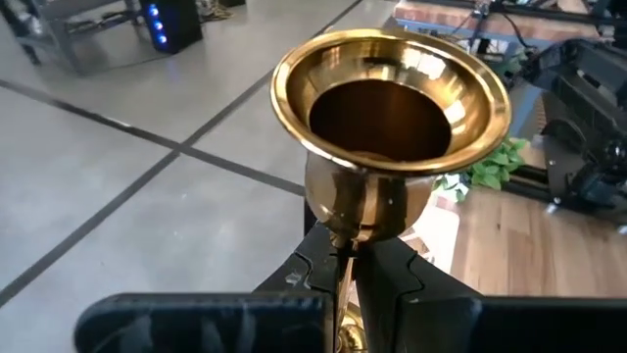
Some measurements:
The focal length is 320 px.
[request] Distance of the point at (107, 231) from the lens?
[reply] 156.5 cm
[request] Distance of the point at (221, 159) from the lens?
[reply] 196.0 cm
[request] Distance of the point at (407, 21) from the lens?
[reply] 141.1 cm
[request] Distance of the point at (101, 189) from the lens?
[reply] 177.6 cm
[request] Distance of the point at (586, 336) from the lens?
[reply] 3.6 cm
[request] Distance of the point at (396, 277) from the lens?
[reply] 6.5 cm
